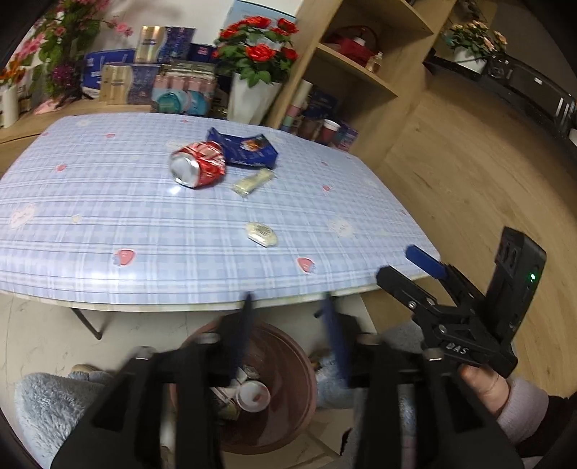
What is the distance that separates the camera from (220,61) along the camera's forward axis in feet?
1.907

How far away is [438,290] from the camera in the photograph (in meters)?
0.670

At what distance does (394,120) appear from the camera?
772 millimetres

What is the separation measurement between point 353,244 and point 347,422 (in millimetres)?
687

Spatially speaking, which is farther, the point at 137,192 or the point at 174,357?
the point at 137,192

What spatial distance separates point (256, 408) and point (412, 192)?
0.930 meters

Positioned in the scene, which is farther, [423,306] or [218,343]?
[423,306]

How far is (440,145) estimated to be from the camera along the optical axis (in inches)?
26.02

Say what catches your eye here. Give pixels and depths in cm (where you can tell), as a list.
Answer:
- fluffy blue fabric [47, 404]
- brown trash bin [289, 404]: 39.7 cm
- blue coffee packet [247, 149]: 49.4 cm
- small white round packet [262, 233]: 32.6 cm
- pale long wrapper [253, 182]: 40.0 cm
- blue checked table [108, 217]: 24.3 cm

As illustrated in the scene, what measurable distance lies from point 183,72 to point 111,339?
3.048ft

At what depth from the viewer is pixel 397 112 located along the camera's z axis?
2.436 ft

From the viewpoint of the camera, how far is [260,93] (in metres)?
0.608

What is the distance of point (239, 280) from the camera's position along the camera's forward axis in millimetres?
277

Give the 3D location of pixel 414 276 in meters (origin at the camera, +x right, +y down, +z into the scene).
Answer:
(0.315, 0.090, 0.478)

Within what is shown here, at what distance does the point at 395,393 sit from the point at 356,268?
343 millimetres

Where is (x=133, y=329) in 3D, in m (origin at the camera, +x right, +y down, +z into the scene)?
(-0.492, 0.289, 0.544)

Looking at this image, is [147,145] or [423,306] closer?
[423,306]

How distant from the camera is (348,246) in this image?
0.412 m
